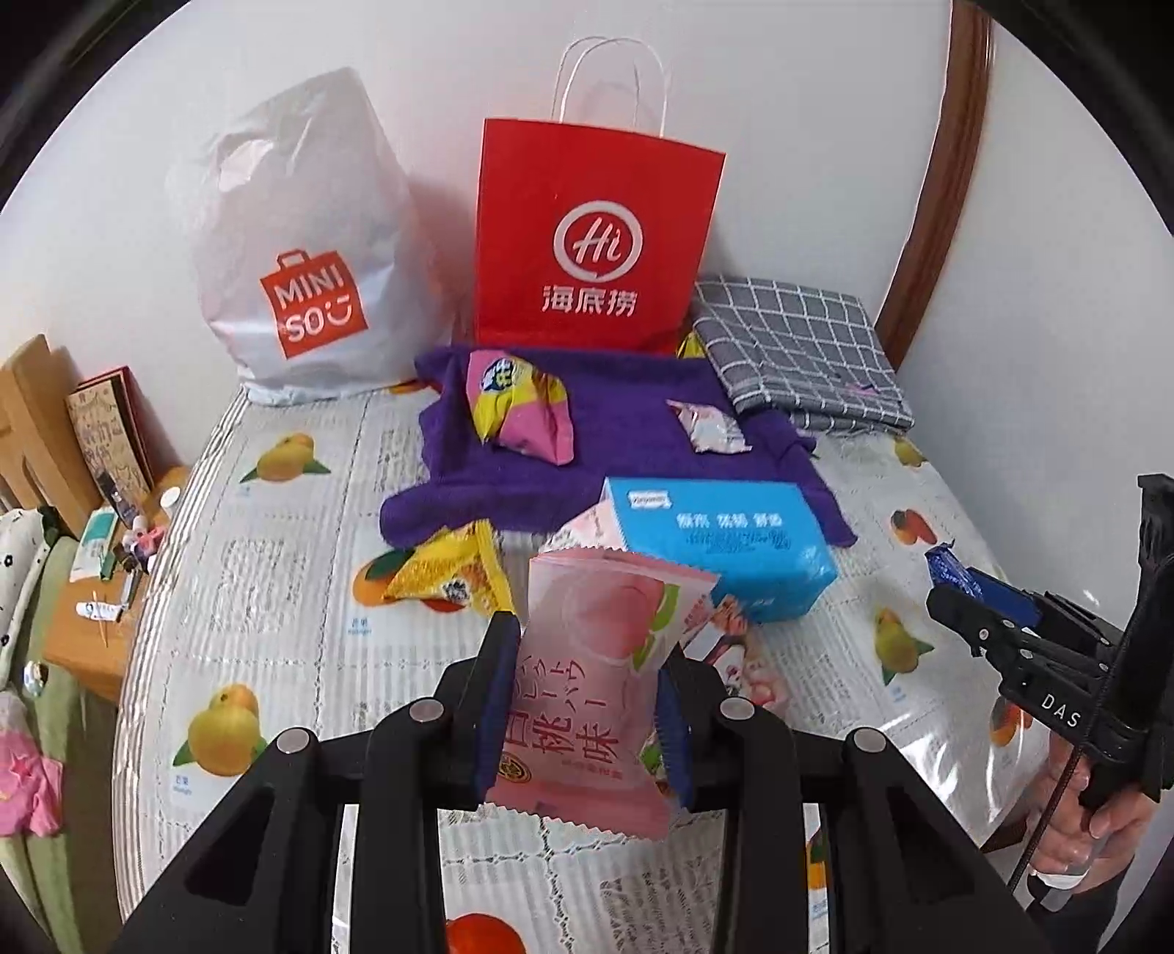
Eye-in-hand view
Operator: If the small silver packet near (709, 430) and the pink peach snack were towed in a line straight toward the camera, would the pink peach snack be in front? Return JSON.
Robot: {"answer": "yes"}
Operator: If the image were rotated 180 degrees in its own plane, which side of the blue tissue pack would the yellow packet near (456, 577) be on, left or right? Return JSON.
Robot: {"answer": "right"}
Operator: Knock the yellow packet near (456, 577) into the small silver packet near (709, 430): which way does the small silver packet near (709, 430) go on camera, right or left? Return JSON.
Robot: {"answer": "right"}
